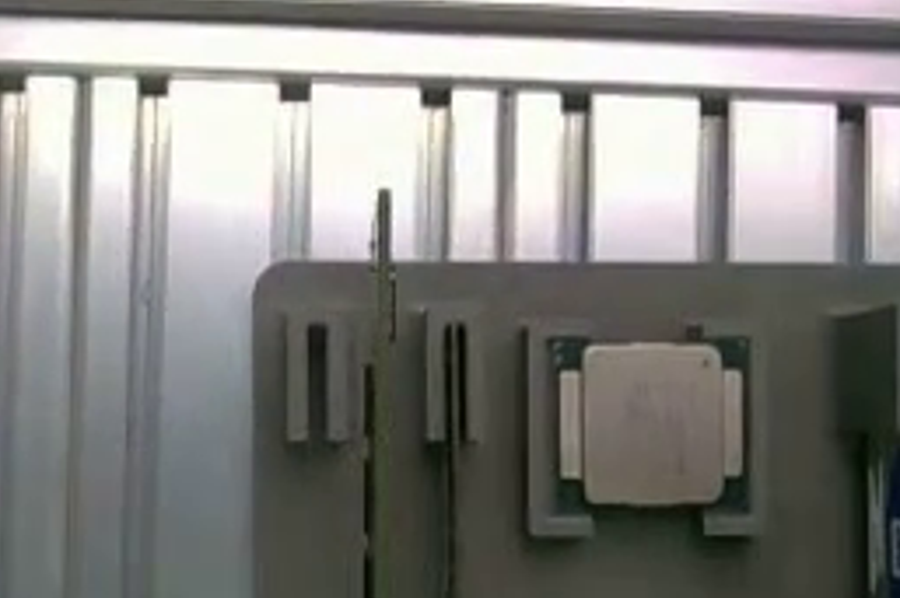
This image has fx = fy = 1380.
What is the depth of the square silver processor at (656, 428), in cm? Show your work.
Physical size ~ 4.3 cm
Edge pixels: (656, 344), (656, 505)
Apparent size = 505 - 344 = 161 px
Distance from the camera = focal length * physical size / apparent size = 1380 * 4.3 / 161 = 36.9 cm
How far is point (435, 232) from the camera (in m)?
0.389
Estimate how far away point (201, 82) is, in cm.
38.9
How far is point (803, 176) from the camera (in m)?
0.392
